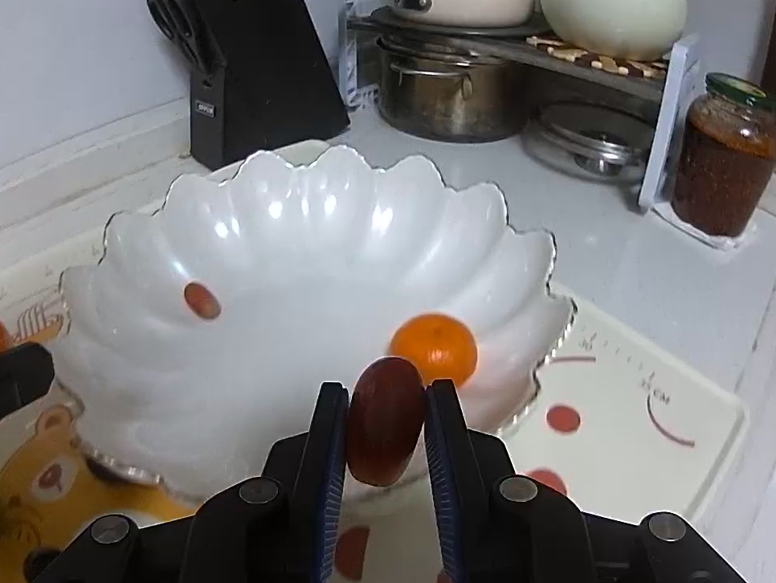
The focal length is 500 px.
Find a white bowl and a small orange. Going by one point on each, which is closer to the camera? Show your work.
White bowl: pixel (317, 258), depth ≈ 36.2 cm
Small orange: pixel (438, 345), depth ≈ 25.1 cm
Compare the depths: 25.1 < 36.2
Closer: small orange
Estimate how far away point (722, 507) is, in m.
0.203
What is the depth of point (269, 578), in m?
0.061
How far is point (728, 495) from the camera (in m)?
0.208
